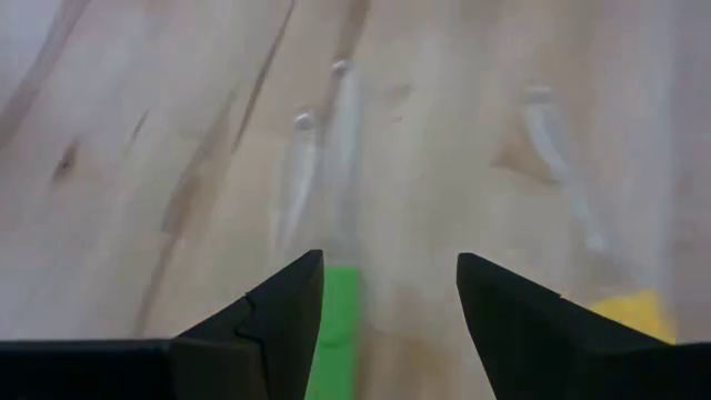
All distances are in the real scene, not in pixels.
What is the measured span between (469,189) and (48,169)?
217 mm

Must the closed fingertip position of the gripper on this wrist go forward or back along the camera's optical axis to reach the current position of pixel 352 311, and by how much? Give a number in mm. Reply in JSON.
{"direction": "forward", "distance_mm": 56}

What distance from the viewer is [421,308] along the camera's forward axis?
168 millimetres

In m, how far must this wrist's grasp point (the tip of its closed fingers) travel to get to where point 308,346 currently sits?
0.035

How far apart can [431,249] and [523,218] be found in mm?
51

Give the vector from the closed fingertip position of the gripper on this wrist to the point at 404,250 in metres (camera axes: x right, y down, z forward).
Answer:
(0.012, 0.004, 0.066)

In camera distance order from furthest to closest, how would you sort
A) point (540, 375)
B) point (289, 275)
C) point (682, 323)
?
1. point (682, 323)
2. point (289, 275)
3. point (540, 375)

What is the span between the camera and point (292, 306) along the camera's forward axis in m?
0.074

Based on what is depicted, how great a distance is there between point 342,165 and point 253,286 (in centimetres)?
7.4

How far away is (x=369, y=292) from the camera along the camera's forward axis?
0.554 feet

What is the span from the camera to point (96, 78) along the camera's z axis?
19.8cm

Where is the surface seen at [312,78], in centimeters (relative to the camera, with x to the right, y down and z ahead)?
(-2.6, -7.0, 20.2)

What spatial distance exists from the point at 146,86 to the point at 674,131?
0.295 metres

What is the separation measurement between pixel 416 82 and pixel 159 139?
0.143m

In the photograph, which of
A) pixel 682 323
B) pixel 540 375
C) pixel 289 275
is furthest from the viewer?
pixel 682 323

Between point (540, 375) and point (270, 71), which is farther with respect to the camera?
point (270, 71)

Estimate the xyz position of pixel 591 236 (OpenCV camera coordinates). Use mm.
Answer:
(117, 17, 180)

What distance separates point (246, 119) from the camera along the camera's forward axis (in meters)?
0.193

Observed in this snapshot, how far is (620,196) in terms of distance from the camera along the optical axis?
18.6 centimetres

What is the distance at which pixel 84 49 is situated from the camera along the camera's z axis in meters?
0.203

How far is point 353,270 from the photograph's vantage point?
171 mm

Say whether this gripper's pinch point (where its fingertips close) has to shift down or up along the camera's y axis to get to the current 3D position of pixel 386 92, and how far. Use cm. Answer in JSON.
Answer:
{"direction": "up", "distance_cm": 8.1}

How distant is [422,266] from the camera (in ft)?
0.569

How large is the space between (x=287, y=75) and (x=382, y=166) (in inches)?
3.00

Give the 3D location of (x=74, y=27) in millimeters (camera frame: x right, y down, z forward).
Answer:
(-165, -103, 207)

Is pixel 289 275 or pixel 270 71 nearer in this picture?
pixel 289 275

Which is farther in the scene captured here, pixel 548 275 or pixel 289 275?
pixel 548 275
